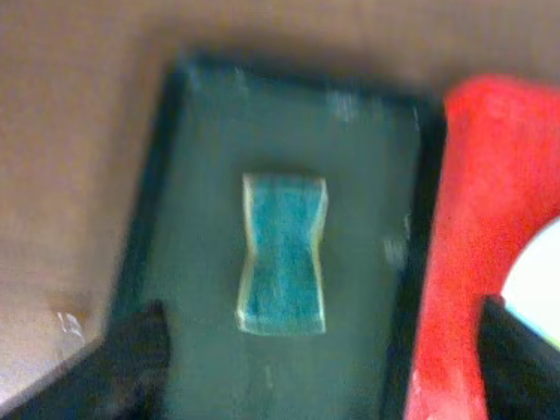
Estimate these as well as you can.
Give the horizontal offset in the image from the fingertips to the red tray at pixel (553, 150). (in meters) right by 0.172
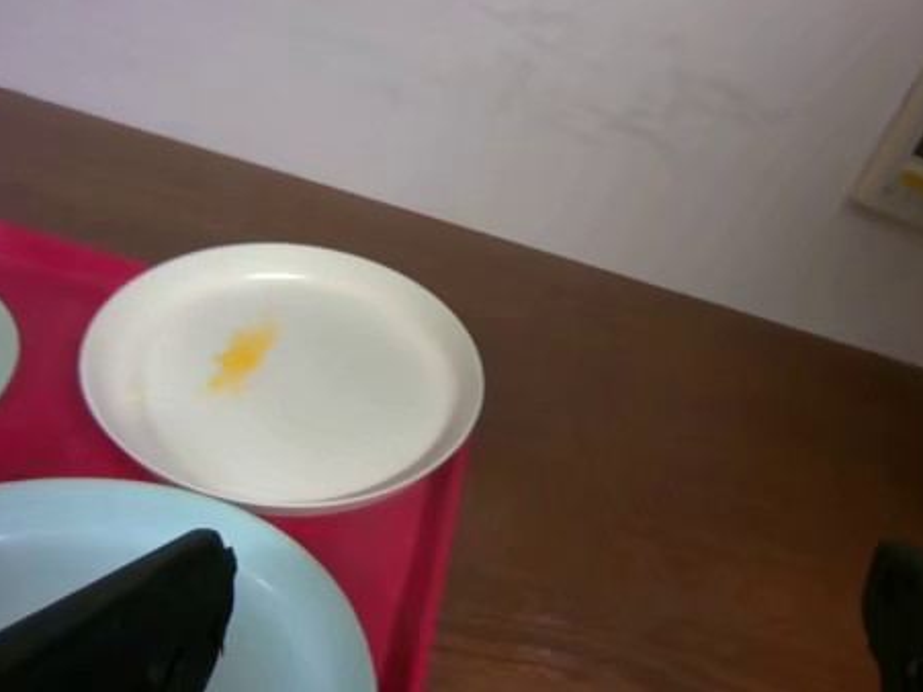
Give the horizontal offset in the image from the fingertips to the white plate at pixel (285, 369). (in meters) left by 0.137
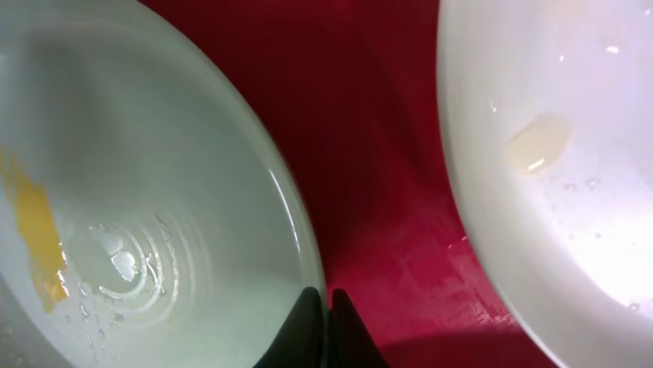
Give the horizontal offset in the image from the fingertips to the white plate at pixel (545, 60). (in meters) right by 0.046
